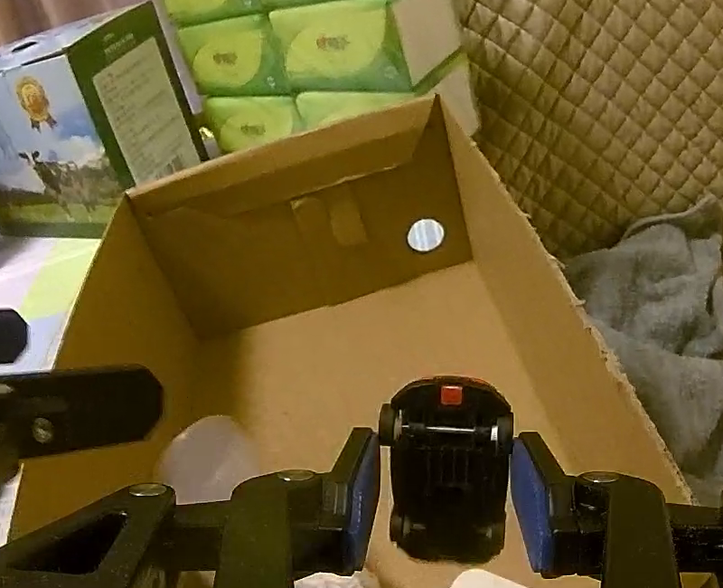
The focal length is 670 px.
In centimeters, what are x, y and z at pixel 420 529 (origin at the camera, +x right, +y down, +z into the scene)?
(1.2, 5.0, 13.7)

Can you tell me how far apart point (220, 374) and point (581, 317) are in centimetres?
28.8

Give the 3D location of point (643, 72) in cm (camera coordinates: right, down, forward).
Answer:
(31.0, -24.9, 68.0)

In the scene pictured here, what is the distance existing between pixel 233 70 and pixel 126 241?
278mm

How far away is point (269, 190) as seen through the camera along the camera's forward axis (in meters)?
0.41

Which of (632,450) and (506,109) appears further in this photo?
(506,109)

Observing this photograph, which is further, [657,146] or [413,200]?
[657,146]

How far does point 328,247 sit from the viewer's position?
0.44 meters

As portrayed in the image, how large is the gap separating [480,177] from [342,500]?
0.26 metres

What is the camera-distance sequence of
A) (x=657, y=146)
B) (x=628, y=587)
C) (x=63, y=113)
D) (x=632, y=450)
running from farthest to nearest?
1. (x=657, y=146)
2. (x=63, y=113)
3. (x=632, y=450)
4. (x=628, y=587)

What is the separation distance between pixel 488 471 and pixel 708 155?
73.5 centimetres

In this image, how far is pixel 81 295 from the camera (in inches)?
12.58

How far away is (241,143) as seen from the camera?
26.14 inches

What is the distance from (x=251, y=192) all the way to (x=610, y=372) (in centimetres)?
27.8

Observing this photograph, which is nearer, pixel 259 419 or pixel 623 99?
pixel 259 419

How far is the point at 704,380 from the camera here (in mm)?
596

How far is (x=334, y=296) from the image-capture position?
464 mm

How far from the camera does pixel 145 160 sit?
611mm

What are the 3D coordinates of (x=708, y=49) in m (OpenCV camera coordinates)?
(0.388, -0.280, 0.659)

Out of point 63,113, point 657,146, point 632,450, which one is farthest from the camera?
point 657,146

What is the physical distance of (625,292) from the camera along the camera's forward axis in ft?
2.38

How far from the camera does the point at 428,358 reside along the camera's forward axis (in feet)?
1.34

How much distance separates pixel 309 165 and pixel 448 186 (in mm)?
92
